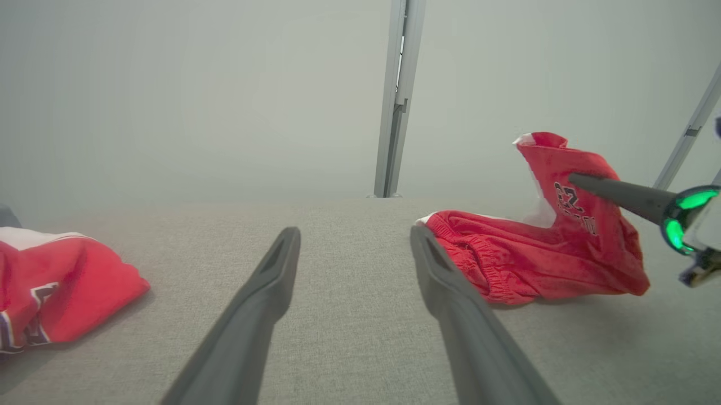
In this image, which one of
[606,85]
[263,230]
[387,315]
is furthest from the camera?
[606,85]

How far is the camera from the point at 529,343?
22.9cm

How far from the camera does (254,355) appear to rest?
0.204ft

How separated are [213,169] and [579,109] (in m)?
1.008

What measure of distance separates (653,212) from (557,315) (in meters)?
0.119

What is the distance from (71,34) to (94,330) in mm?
632

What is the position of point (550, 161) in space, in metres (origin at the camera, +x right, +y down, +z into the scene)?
(0.196, -0.056, 0.283)

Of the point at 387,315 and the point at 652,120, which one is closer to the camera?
the point at 387,315

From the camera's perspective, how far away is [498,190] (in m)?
0.848

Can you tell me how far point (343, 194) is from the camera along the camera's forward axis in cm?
76.2

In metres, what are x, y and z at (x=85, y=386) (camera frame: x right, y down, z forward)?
(-0.186, 0.116, 0.172)

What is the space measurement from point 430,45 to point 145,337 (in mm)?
726

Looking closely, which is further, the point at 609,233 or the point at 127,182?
the point at 127,182

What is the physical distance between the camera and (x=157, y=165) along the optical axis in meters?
0.639

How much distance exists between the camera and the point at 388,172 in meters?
0.770

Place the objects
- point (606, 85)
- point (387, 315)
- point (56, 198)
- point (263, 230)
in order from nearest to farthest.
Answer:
point (387, 315)
point (263, 230)
point (56, 198)
point (606, 85)

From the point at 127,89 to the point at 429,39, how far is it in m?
0.667

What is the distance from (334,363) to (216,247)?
194 millimetres

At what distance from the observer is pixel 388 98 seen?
0.673 m

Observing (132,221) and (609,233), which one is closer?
(609,233)

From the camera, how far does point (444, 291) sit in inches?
3.03

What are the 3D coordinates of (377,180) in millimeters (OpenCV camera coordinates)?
(44, -94, 770)

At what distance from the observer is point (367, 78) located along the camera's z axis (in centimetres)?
64.1
